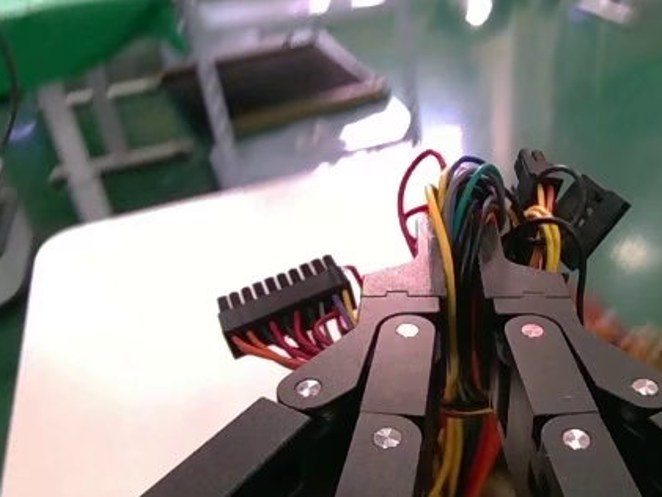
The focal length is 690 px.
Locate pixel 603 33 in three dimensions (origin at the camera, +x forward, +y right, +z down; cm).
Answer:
(340.6, 141.8, -112.1)

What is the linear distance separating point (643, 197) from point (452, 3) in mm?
2497

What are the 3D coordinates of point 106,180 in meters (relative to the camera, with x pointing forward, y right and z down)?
(2.583, -0.802, -0.249)

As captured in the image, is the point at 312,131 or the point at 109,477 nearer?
the point at 109,477

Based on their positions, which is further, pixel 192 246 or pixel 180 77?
pixel 180 77

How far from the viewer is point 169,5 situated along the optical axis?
1348mm

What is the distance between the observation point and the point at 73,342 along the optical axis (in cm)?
80.2

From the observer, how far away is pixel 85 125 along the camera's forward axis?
3.02 metres

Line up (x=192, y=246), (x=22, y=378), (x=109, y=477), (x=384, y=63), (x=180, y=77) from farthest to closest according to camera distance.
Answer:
(x=384, y=63), (x=180, y=77), (x=192, y=246), (x=22, y=378), (x=109, y=477)

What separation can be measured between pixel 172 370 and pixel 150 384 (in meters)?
0.03

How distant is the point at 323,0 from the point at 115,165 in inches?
50.39

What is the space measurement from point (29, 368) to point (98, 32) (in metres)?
0.79

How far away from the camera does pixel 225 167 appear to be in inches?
63.55

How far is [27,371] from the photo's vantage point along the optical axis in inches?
30.34

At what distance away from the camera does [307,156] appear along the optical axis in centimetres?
171.1

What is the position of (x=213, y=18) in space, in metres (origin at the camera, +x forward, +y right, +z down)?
(1.515, -0.251, -0.501)

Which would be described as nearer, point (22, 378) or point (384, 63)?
point (22, 378)

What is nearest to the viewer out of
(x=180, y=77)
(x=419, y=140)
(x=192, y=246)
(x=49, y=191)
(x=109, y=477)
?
(x=109, y=477)

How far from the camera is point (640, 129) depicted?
2.52m

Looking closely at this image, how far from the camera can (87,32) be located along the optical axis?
1.34 m

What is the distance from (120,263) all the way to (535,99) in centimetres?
237.2

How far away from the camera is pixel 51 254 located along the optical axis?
955 mm

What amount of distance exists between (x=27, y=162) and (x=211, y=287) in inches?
86.76
